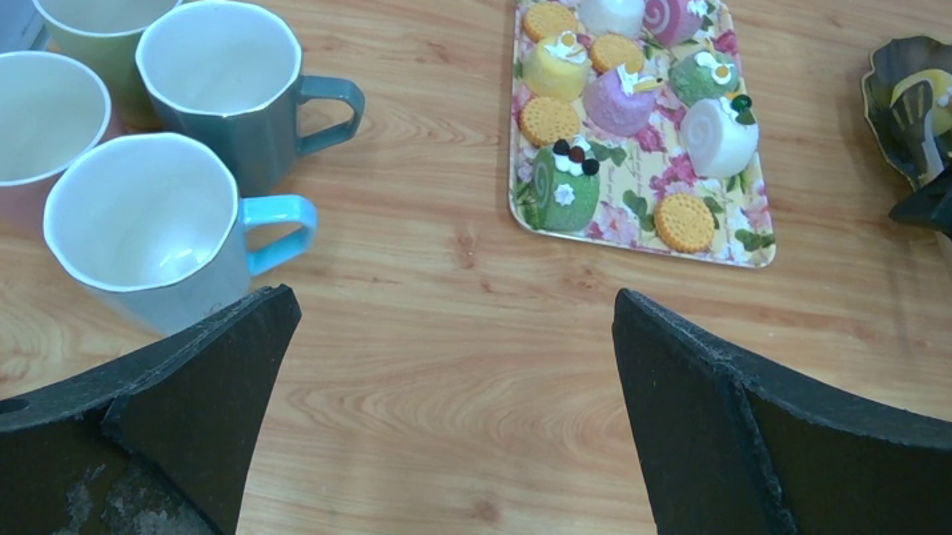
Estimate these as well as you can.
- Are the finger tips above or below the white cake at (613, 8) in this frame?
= below
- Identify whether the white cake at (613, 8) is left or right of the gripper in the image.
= right
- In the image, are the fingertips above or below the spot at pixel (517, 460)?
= above
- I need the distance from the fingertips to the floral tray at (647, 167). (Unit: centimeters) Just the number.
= 36.2
